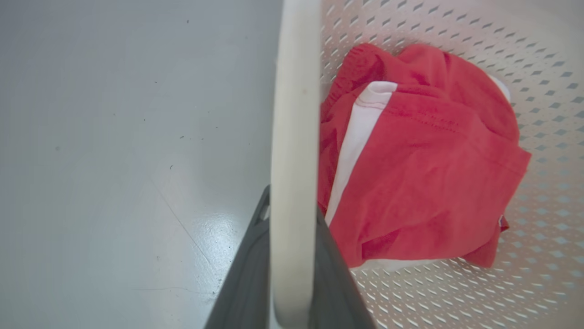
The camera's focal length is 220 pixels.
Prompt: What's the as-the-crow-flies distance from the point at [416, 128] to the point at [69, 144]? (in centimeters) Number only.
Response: 32.1

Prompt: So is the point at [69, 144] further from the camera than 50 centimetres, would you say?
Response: No

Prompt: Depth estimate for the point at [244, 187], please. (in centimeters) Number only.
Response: 23.3

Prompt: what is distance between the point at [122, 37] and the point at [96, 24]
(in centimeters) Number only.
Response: 3.3

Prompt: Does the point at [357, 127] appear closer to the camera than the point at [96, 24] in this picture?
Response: Yes

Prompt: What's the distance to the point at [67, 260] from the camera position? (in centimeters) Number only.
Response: 21.0

